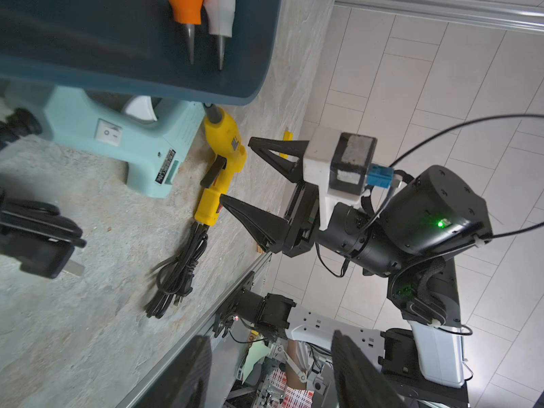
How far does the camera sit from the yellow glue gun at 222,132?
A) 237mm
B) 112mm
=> A)
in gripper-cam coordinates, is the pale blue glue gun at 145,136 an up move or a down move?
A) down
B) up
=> B)
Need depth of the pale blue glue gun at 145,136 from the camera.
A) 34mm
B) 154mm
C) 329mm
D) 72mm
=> B)
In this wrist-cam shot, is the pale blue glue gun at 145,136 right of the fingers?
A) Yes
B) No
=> B)
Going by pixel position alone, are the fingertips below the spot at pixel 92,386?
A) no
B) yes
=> A)
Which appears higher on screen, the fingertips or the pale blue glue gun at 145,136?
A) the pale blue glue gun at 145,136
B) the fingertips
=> A)
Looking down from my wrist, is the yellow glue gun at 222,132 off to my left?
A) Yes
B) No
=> A)
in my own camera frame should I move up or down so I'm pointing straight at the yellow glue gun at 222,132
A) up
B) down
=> A)
